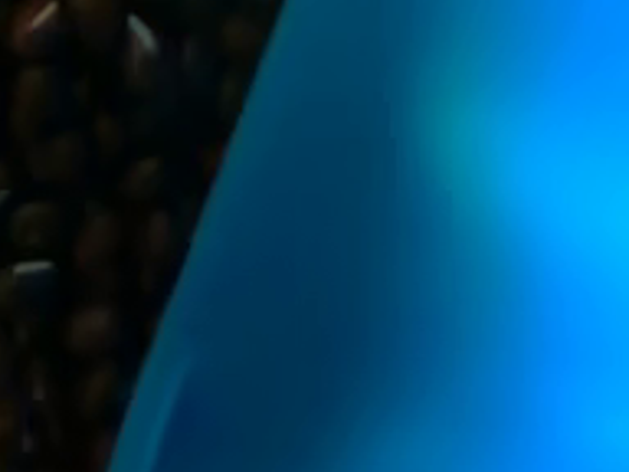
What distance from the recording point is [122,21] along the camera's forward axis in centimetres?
11.7

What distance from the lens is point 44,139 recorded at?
0.387 feet

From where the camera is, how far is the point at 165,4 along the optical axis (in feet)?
0.39

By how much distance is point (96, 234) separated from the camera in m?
0.12

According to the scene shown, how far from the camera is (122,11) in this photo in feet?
0.39

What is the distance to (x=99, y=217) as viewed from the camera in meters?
0.12

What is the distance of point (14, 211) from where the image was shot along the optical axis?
11.9 cm

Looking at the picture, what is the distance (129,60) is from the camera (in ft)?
0.39

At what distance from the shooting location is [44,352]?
12.0cm
